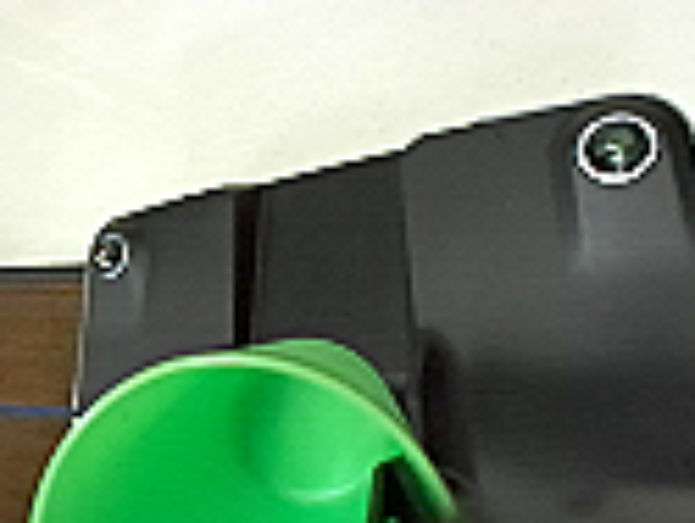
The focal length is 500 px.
(1) Work out whether the green cup near (241,447) or the point at (152,325) is the more distant one.
Solution: the point at (152,325)
(2) Give me the range from the camera to the point at (108,52). I need it in m.
Solution: 1.045 m
(3) As seen in the photo, which lies farther from the camera: the point at (86,375) or the point at (586,141)?
Solution: the point at (86,375)
(4) Give me the depth of the point at (208,459). I need it in m.
Solution: 0.172 m
(5) Okay, the point at (319,464) versus the point at (286,47): which one's closer to the camera?
Solution: the point at (319,464)
